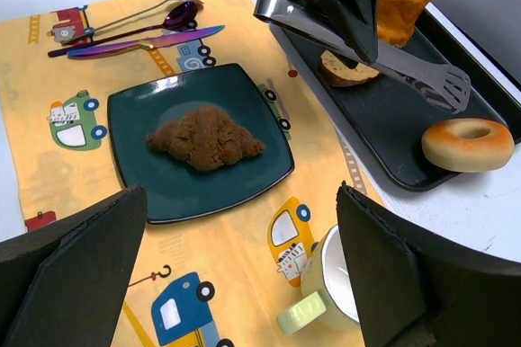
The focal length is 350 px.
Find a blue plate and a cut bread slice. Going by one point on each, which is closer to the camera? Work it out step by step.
Blue plate: at (183, 193), depth ≈ 36.8 cm
Cut bread slice: at (339, 76), depth ≈ 46.3 cm
Depths: 36.8 < 46.3
Closer to the camera: blue plate
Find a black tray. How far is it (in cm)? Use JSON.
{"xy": [389, 115], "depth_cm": 46.7}
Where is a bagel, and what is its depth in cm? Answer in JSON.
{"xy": [467, 145], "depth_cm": 39.0}
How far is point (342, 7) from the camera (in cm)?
30.3
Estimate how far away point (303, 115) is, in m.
0.45
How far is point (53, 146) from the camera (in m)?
0.40
